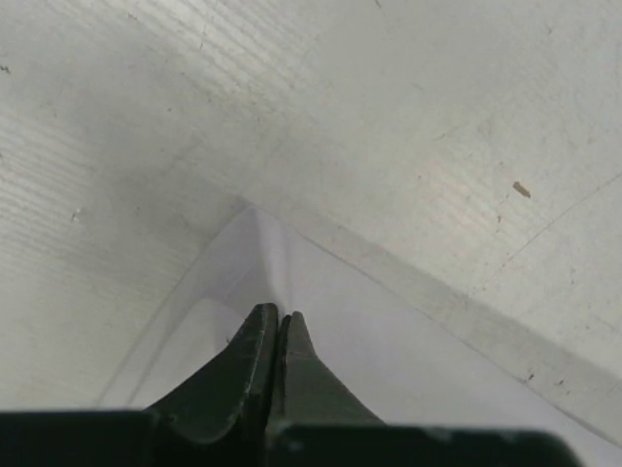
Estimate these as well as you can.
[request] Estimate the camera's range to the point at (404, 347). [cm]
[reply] Around 26.2 centimeters.
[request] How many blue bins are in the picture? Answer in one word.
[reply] Zero
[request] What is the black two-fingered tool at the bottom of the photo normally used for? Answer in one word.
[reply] Gripping
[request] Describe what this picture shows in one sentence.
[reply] A dark gripper reaches over a thin, whitish, see-through sheet lying on a scuffed, pale surface with small dark marks.
